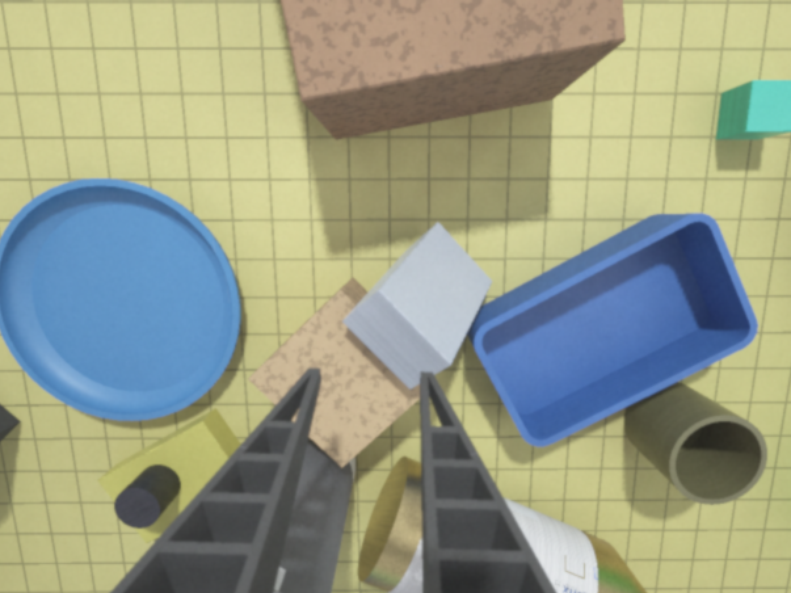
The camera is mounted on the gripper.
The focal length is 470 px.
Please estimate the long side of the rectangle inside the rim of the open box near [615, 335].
5 inches
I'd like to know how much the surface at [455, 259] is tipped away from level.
59°
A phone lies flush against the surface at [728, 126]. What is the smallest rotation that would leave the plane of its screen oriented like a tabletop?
90°
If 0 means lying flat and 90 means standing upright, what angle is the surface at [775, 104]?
0°
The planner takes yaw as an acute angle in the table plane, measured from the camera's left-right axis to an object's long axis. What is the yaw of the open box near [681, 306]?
29°
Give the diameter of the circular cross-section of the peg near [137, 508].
1 inch
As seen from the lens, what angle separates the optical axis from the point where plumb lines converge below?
9°
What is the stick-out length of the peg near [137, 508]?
1 inch
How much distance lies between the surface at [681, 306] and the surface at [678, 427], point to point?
3 inches
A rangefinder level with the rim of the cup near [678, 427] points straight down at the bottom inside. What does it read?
2 inches
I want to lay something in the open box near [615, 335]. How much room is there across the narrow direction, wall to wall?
3 inches
